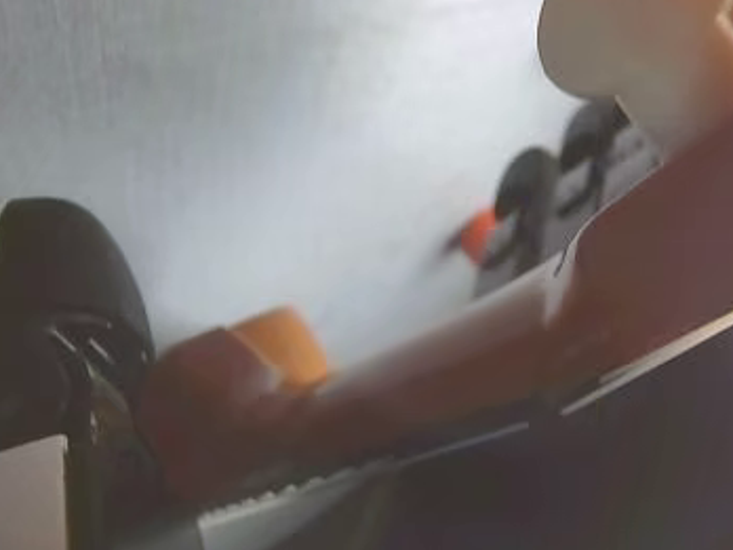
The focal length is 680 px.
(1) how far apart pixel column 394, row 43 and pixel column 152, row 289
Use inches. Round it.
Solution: 4
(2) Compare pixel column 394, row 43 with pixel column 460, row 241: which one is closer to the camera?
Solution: pixel column 394, row 43
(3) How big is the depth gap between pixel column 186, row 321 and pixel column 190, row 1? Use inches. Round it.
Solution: 4
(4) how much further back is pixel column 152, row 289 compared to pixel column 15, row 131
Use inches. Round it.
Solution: 3
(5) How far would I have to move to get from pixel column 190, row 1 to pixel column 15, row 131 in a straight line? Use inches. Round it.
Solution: 2
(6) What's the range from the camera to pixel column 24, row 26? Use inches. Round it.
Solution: 5
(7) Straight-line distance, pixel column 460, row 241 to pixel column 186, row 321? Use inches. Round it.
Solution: 6
